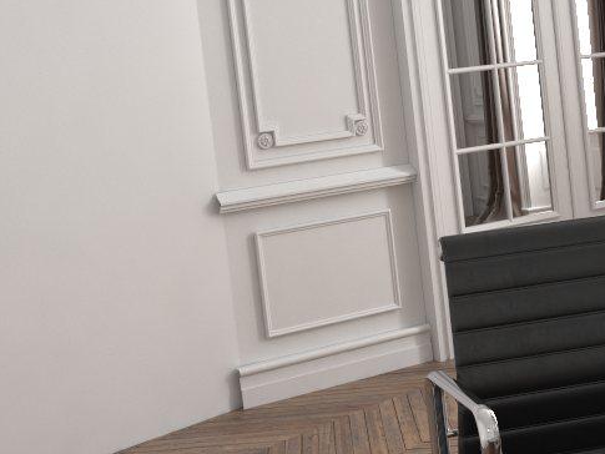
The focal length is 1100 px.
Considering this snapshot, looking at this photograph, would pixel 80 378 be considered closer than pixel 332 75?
Yes

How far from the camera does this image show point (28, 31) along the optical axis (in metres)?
3.65

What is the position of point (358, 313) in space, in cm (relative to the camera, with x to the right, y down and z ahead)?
(23, 34, 442)

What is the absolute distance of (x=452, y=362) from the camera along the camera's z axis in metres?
4.49

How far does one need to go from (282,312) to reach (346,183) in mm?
554

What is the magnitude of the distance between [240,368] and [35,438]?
2.70 feet

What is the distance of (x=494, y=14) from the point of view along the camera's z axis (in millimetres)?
4558

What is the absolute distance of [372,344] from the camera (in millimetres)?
4432

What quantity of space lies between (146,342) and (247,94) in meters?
0.99

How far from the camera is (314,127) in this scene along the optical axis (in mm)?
4302

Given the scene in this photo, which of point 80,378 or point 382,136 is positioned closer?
point 80,378

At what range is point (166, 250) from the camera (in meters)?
4.02

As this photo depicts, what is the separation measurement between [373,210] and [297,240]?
1.17 feet

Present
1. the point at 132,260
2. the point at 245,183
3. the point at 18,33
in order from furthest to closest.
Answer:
the point at 245,183
the point at 132,260
the point at 18,33

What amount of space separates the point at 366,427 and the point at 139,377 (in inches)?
32.1

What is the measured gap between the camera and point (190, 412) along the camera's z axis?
410 cm

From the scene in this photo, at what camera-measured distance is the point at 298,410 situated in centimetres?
411

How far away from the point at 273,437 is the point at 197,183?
3.14 feet

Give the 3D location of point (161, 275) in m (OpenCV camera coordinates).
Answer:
(-0.50, 0.17, 4.00)

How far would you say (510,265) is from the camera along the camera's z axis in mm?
1647

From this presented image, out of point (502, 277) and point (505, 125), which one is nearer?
point (502, 277)

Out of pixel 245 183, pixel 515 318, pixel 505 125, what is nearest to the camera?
pixel 515 318

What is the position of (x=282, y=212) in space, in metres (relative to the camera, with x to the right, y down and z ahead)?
(-0.08, -0.06, 4.27)
